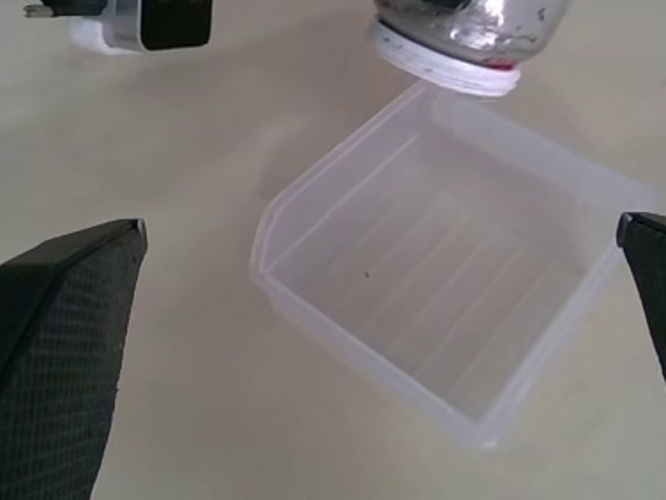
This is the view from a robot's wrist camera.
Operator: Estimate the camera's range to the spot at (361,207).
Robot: 0.294 m
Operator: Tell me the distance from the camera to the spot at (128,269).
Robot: 0.097 m
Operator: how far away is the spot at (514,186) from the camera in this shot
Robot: 0.301 m
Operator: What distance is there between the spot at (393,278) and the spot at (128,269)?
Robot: 0.183 m
